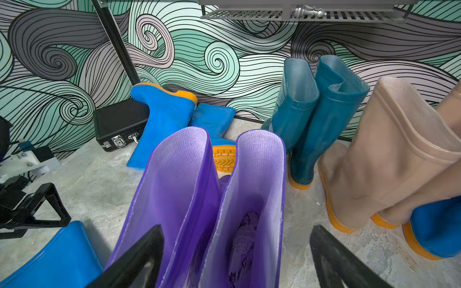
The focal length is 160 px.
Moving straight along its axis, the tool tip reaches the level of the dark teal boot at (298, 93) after 19.9cm.
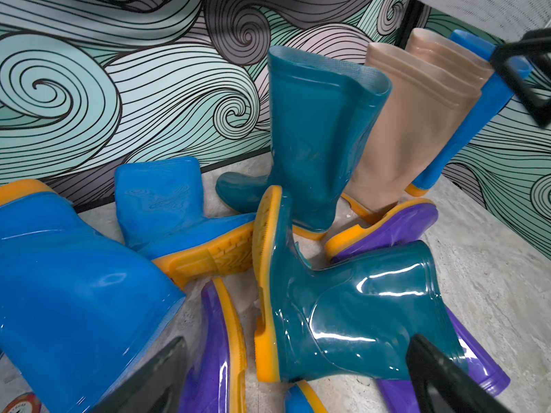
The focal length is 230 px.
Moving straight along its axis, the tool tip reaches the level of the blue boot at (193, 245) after 22.0cm.
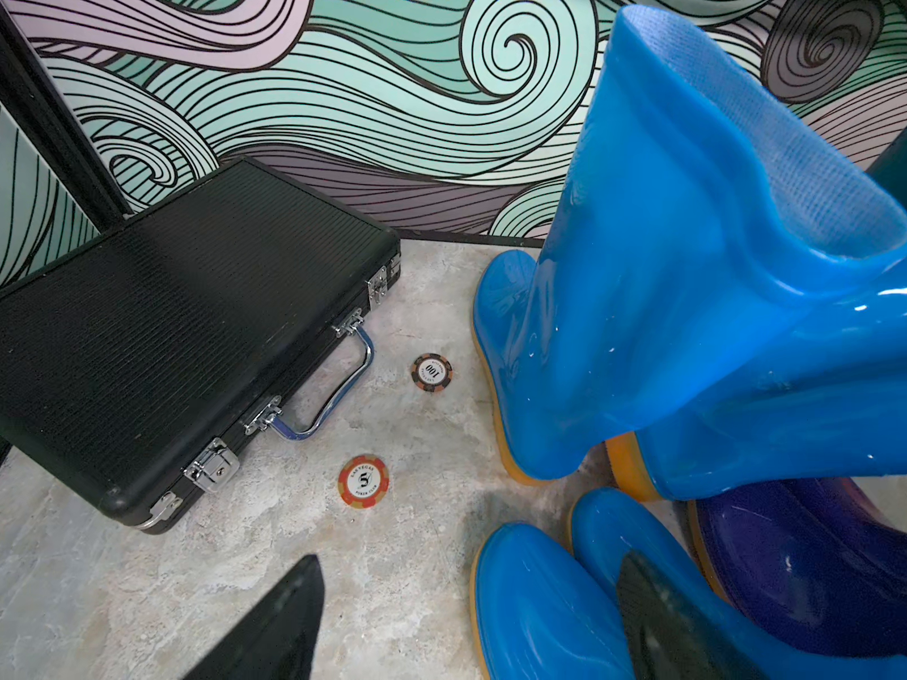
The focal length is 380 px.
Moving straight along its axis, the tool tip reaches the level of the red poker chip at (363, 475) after 17.2cm.
